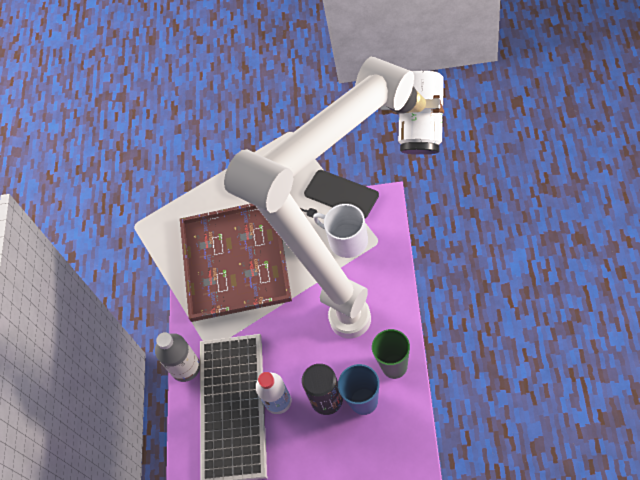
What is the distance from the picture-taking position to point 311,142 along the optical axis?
127.4 centimetres

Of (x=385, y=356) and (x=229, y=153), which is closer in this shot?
(x=385, y=356)

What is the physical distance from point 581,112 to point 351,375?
5.491 feet

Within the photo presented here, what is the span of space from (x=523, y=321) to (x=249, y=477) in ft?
4.054

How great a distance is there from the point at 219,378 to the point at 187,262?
0.290 meters

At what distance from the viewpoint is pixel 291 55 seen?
3.306 metres

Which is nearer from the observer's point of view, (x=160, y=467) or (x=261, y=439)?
(x=261, y=439)

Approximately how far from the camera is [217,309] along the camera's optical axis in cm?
189.5

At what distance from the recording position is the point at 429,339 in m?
2.690

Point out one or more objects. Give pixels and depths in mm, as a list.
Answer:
- keyboard (232, 409): 1786 mm
- tray (232, 262): 1963 mm

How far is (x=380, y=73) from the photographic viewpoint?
140.6 centimetres

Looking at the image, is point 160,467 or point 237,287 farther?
point 160,467

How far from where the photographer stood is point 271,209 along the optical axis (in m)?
1.220

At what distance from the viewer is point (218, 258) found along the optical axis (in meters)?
1.973

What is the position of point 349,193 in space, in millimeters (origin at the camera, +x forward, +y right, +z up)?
(2000, 66, 105)

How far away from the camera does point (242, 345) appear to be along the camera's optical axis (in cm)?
184.9

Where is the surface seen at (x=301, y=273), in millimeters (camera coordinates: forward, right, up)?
(1929, -40, -73)

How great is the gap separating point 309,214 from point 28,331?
2.222 feet
